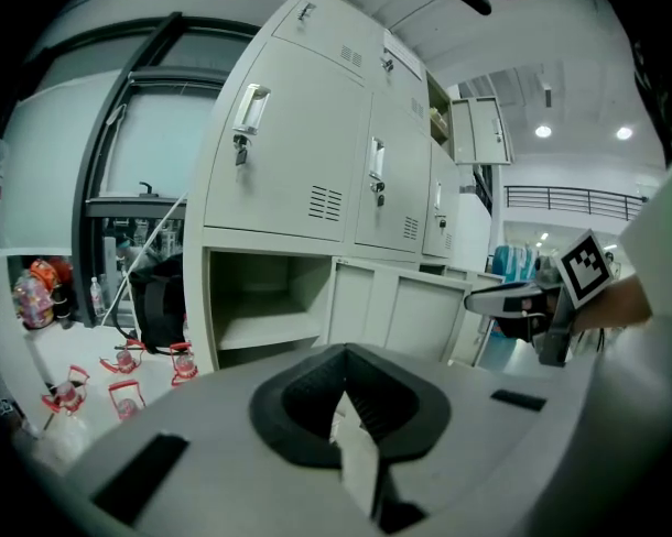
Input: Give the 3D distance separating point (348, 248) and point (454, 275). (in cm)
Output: 57.6 centimetres.
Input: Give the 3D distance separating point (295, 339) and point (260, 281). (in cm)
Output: 35.7 centimetres.
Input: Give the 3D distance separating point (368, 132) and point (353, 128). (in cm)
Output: 4.9 centimetres.
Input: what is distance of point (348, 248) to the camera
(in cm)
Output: 36.5 centimetres.
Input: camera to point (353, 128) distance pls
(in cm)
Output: 30.7 centimetres.
